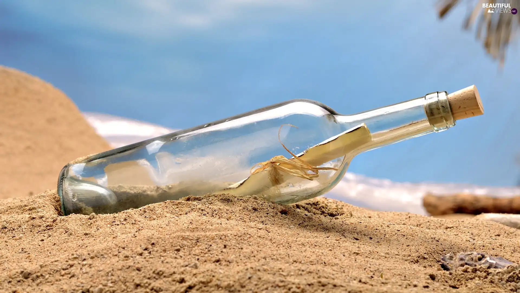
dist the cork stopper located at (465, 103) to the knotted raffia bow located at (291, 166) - 13.5 cm
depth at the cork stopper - 50.1 cm
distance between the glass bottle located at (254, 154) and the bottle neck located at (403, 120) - 11.5 cm
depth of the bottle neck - 51.4 cm
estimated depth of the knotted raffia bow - 52.3 cm
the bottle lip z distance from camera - 50.3 cm
